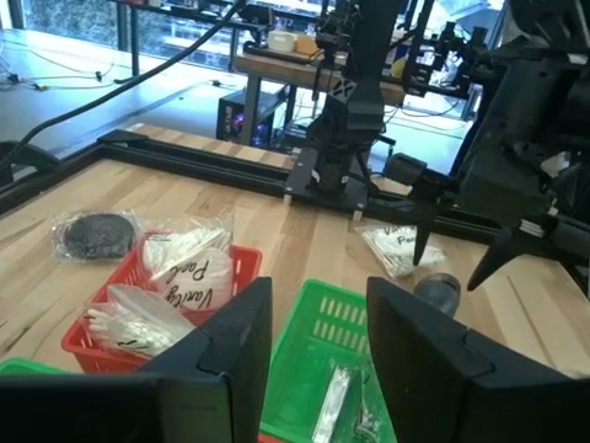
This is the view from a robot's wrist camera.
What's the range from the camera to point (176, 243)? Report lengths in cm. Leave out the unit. 34.8
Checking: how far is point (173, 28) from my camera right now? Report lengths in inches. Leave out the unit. 172.4
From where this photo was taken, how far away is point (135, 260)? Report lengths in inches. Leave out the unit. 13.3
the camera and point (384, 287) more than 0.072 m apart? yes
